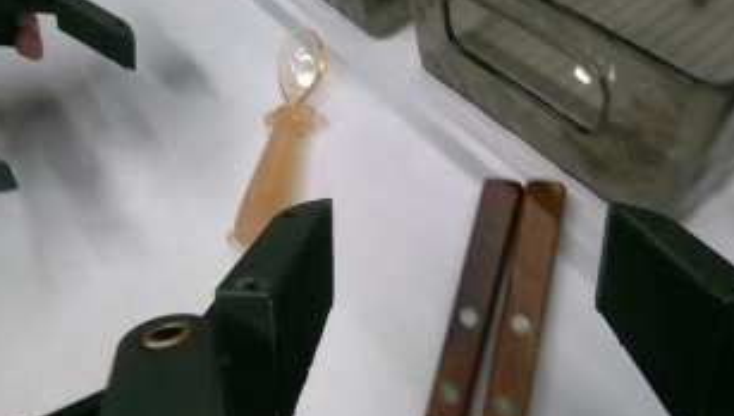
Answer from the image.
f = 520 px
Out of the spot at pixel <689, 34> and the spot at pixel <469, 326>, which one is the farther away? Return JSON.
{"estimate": "spot at pixel <689, 34>"}
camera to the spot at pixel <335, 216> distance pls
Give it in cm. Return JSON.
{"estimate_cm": 22.7}
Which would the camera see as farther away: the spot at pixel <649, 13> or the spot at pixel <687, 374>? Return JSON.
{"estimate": "spot at pixel <649, 13>"}
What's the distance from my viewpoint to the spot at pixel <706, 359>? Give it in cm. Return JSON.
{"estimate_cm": 6.9}
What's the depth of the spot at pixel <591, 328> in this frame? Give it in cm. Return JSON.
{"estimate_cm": 17.5}
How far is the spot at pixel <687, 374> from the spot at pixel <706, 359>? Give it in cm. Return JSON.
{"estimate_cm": 0.6}
